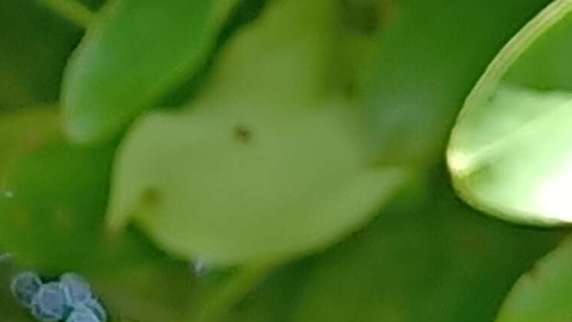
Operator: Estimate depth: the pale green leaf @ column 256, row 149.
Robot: 25.5 centimeters
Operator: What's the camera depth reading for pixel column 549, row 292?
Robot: 23.8 centimeters
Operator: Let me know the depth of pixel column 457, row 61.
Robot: 25.2 centimeters
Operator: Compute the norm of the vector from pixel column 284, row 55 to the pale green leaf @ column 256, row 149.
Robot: 1.2 centimeters
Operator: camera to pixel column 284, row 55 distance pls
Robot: 26.3 centimeters
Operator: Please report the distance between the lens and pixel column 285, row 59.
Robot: 26.3 centimeters
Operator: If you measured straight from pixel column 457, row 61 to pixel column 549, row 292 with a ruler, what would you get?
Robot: 2.5 centimeters
